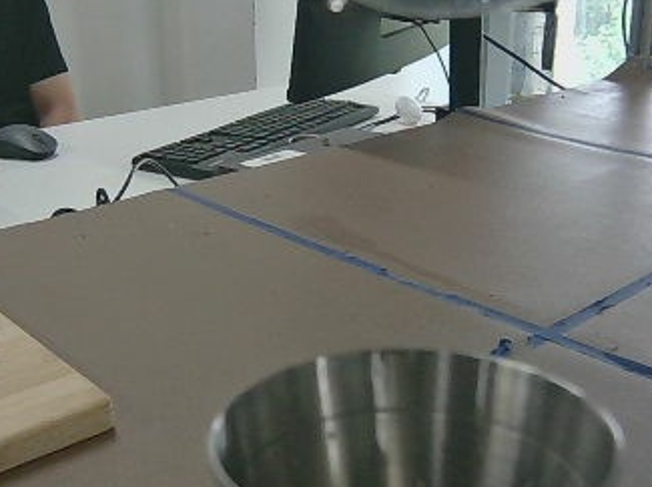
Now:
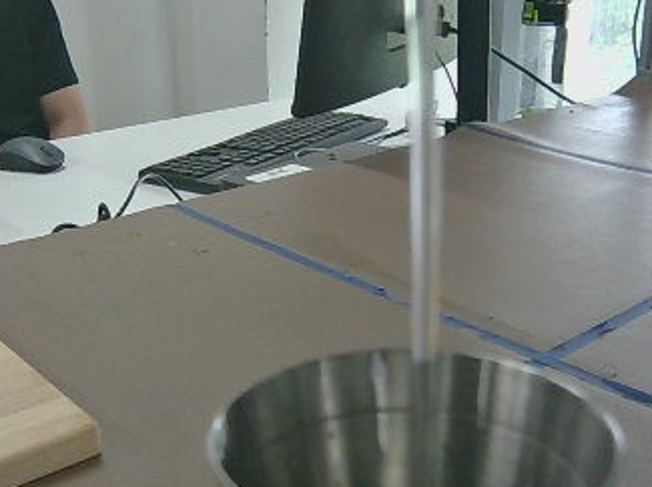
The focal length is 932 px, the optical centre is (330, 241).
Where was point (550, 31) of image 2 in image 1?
[540, 17]
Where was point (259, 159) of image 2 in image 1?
[253, 145]
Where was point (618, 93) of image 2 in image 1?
[608, 78]
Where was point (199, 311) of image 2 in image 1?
[204, 291]
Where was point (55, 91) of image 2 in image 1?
[44, 79]
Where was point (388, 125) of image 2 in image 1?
[380, 111]
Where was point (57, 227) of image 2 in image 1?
[56, 211]
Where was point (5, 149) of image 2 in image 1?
out of view
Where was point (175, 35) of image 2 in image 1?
[162, 23]
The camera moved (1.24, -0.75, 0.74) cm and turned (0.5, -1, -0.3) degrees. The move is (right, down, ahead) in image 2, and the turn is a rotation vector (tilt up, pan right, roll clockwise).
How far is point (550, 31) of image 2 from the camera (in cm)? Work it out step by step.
Match in image 1: (540, 17)
Lens distortion: small
Corrected for the turn = (540, 17) rotated by (-0.5, 1, 0.3) degrees = (558, 26)
Shift in x = 558 - 550 = 8 px, too small to triangulate
Depth ≈ 137.5 cm
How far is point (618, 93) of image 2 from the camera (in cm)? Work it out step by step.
Match in image 1: (608, 78)
Lens distortion: small
Corrected for the turn = (608, 78) rotated by (-0.5, 1, 0.3) degrees = (626, 87)
Shift in x = 626 - 618 = 8 px, too small to triangulate
Depth ≈ 127.6 cm
